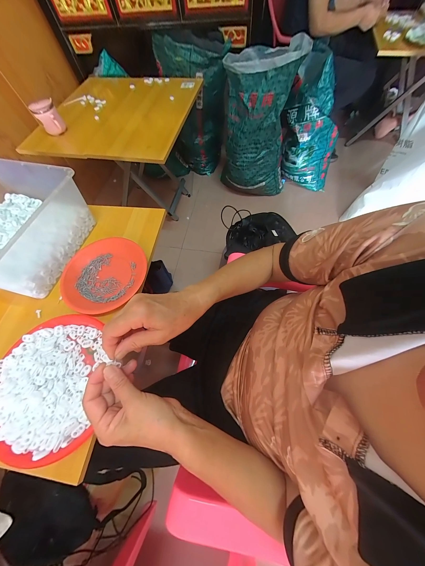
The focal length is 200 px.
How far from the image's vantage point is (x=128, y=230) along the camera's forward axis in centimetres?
57.6

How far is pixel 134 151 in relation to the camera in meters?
1.18

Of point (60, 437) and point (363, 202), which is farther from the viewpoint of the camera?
point (363, 202)

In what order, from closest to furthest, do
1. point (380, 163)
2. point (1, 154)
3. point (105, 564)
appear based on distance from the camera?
point (105, 564)
point (1, 154)
point (380, 163)

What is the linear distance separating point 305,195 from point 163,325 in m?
1.30

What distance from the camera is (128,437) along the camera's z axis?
0.699ft

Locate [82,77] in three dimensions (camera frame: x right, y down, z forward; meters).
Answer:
(-0.619, -0.984, 0.936)

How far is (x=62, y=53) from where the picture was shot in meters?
0.85

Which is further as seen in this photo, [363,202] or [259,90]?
[363,202]

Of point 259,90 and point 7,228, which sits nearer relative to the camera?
point 7,228

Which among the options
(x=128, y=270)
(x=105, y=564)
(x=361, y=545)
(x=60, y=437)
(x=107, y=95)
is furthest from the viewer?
(x=107, y=95)

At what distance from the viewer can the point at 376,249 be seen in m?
0.21

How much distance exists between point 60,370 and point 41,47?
1259mm

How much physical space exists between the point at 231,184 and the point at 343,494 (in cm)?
123.4

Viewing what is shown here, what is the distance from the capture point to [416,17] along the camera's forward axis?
2.760ft

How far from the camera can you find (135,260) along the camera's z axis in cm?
48.0

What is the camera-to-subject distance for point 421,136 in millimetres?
725

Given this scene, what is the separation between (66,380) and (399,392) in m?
0.48

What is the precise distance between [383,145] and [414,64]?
377mm

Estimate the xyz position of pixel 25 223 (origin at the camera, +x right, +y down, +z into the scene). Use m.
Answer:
(-0.468, -0.150, 0.491)

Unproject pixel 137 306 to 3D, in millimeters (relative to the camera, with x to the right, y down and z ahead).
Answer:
(-90, 28, 234)

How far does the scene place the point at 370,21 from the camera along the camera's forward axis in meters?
0.81

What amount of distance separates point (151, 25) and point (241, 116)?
0.47 metres
